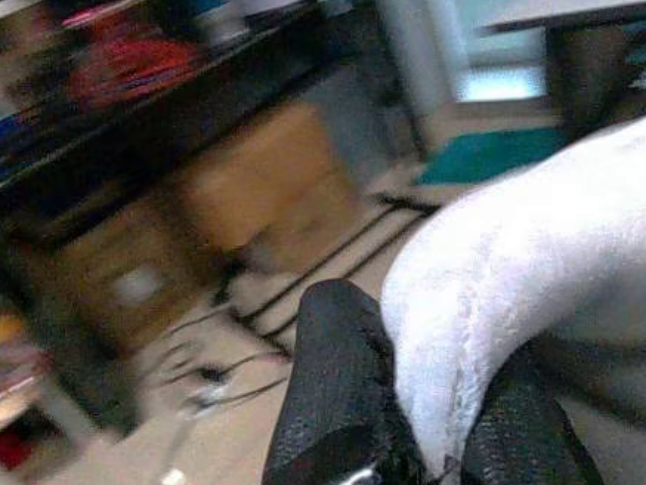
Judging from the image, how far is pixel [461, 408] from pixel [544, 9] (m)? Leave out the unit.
0.857
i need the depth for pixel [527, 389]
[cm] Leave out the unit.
6.2
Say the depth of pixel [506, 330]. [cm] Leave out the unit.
6.3
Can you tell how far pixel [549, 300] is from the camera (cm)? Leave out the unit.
6.5
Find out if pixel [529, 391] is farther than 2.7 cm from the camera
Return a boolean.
true
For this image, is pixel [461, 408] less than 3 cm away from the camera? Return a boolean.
false
